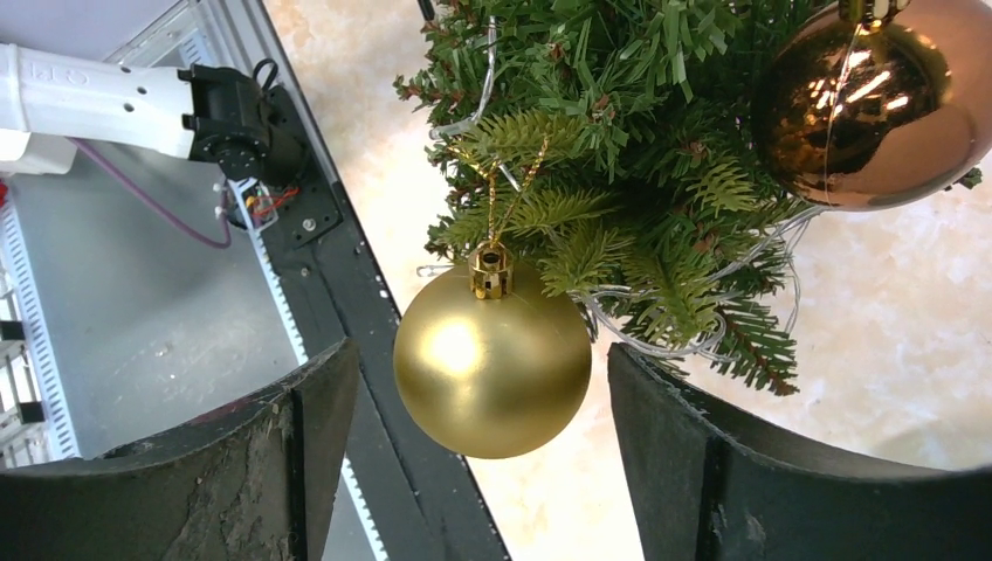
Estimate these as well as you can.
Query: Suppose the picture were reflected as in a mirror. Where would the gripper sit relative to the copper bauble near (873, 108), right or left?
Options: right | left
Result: right
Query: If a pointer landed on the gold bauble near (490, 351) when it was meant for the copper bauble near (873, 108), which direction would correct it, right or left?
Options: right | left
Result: right
